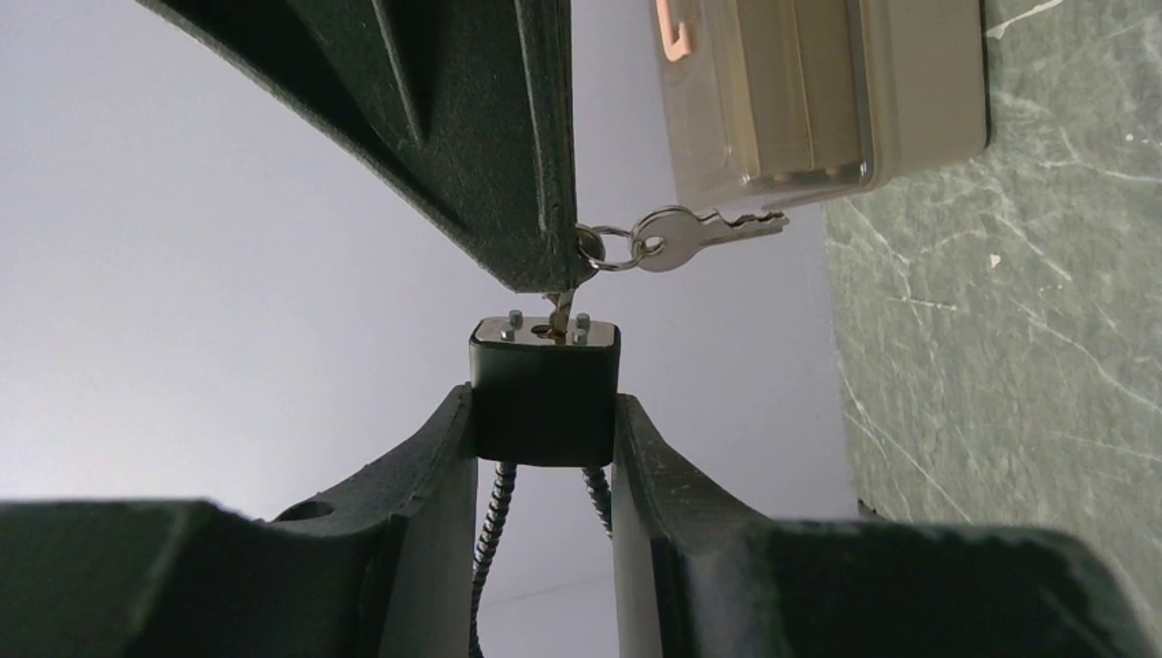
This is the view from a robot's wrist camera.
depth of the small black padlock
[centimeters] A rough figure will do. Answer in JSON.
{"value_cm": 13}
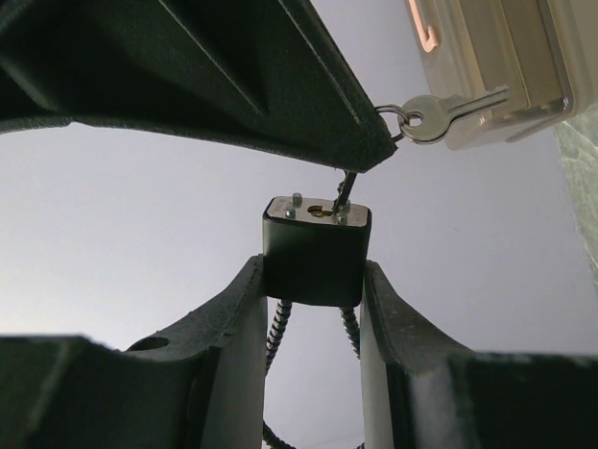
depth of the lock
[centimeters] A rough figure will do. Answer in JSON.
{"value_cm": 13}
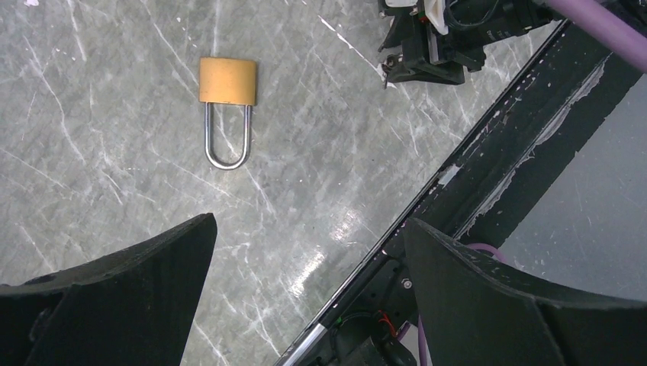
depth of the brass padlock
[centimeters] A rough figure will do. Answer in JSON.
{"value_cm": 33}
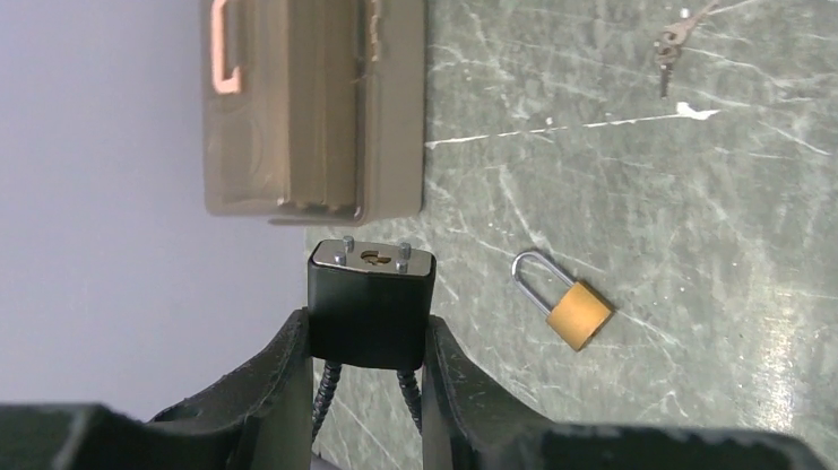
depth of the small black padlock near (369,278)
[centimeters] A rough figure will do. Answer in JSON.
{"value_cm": 12}
